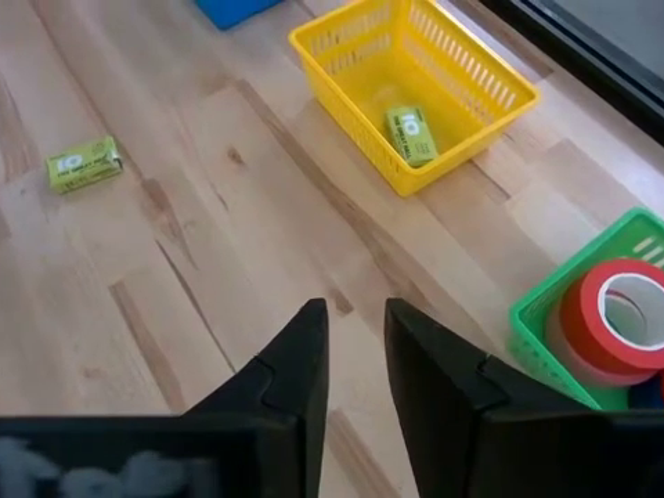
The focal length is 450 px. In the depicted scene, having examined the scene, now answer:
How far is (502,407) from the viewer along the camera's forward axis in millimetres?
61

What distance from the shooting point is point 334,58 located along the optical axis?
1.195ft

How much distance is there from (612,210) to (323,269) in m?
0.215

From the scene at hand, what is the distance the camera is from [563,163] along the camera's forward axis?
1.138 feet

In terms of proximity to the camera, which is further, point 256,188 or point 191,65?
point 191,65

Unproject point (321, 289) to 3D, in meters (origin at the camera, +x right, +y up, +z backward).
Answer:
(-0.007, -0.028, -0.306)

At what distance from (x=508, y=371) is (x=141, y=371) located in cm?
26.6

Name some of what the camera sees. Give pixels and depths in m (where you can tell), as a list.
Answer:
- green basket [544,307]
- yellow basket [339,49]: 0.361 m

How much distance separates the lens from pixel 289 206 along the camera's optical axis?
1.095 feet

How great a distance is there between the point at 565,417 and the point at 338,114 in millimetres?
320

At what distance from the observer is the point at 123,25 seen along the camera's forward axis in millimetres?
417

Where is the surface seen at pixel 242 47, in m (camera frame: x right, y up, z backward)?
(-0.081, 0.182, -0.403)

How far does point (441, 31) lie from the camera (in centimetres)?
34.5

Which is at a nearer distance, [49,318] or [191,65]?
[49,318]

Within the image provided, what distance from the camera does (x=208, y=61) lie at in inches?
15.61

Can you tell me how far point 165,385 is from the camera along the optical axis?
0.280 meters

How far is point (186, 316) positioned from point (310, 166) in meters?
0.144
